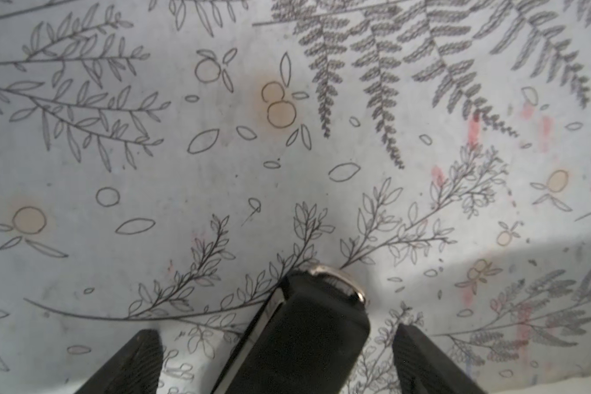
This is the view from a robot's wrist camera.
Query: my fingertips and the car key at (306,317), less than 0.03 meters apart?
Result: yep
